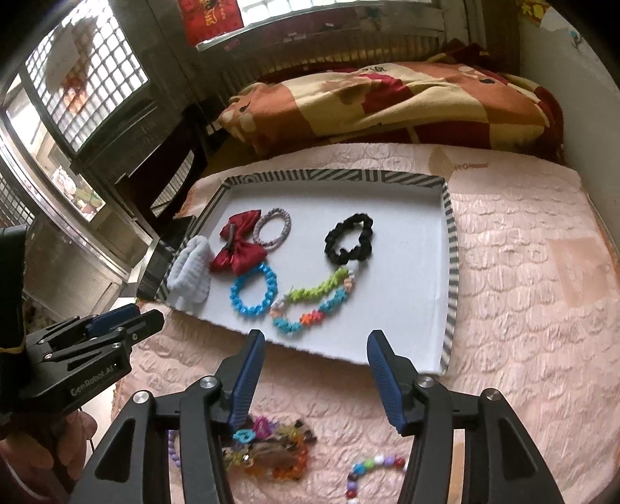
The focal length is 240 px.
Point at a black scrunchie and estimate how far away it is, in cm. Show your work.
Location: (360, 252)
Opposite edges: (324, 239), (370, 239)
Span in the image = 370 - 324 = 46 px
True span: about 5.0 cm
Distance = focal length * true span / span in the image = 240 * 5.0 / 46 = 26.1 cm
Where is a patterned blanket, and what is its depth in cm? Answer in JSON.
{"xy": [446, 100], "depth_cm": 23.7}
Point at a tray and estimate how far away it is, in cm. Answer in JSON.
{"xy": [405, 293], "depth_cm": 21.9}
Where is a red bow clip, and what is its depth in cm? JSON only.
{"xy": [240, 256], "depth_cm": 27.0}
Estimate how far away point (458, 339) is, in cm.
18.5
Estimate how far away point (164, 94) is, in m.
0.465
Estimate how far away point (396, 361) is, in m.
0.090
